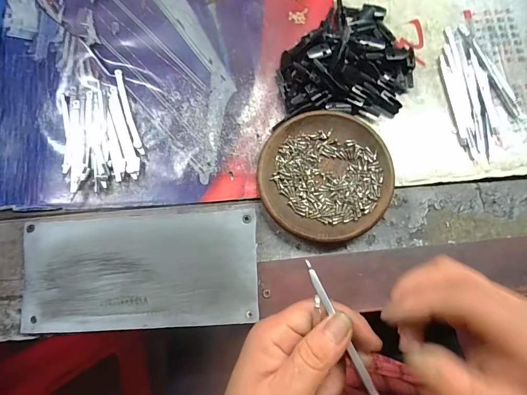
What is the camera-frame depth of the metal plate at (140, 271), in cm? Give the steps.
Opposite edges: (23, 277), (257, 265)
True size parallel to the image plane ≈ 20.0 cm
Apparent size = √((257 - 23)² + (277 - 265)²) = 234 px
Focal length ≈ 340 px
Depth = focal length × true size / apparent size = 340 × 20.0 / 234 = 29.1 cm
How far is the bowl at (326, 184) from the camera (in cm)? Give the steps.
Opposite edges: (257, 176), (395, 176)
True size parallel to the image plane ≈ 12.3 cm
Apparent size = 395 - 257 = 138 px
Depth = focal length × true size / apparent size = 340 × 12.3 / 138 = 30.3 cm
